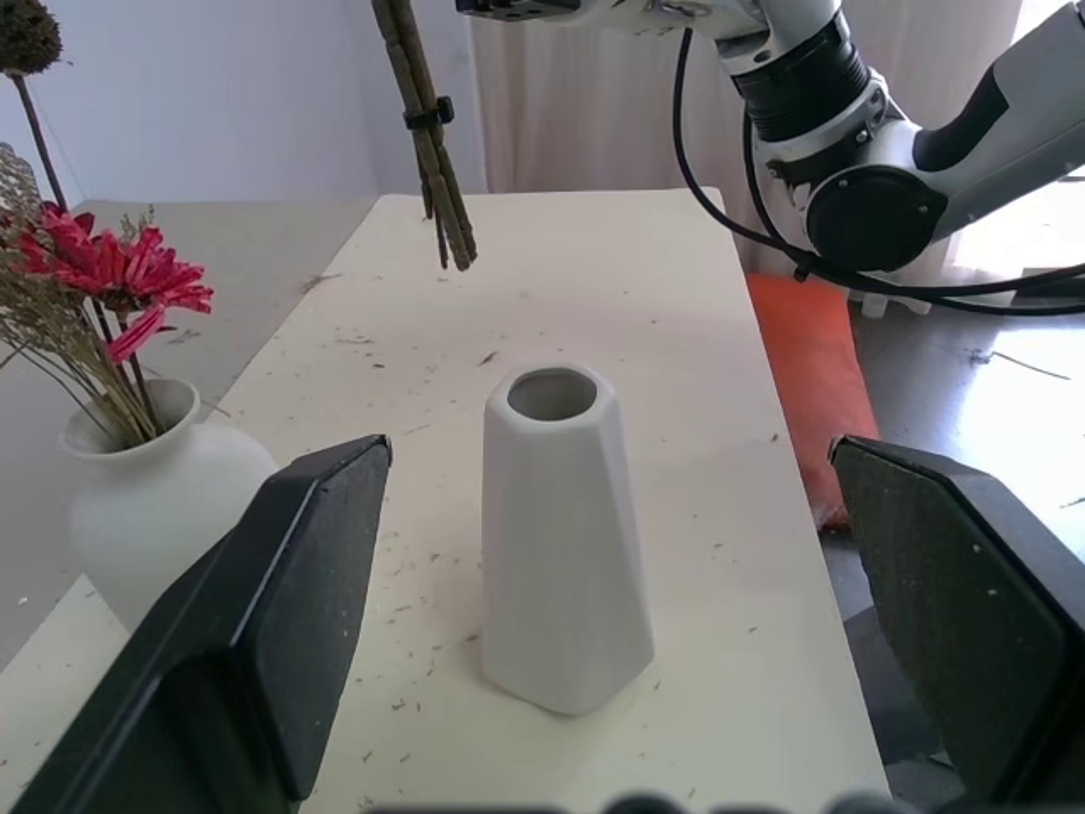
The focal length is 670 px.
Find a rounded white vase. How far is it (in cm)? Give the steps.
Location: (567, 628)
Edge pixels: (484, 539), (636, 539)
Size in the image = 636 - 484 = 152 px
Physical size ≈ 5.5 cm
Depth = focal length · physical size / size in the image = 670 · 5.5 / 152 = 24.2 cm
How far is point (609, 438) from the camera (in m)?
0.218
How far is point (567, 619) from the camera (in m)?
0.243
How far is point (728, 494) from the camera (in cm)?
37.2
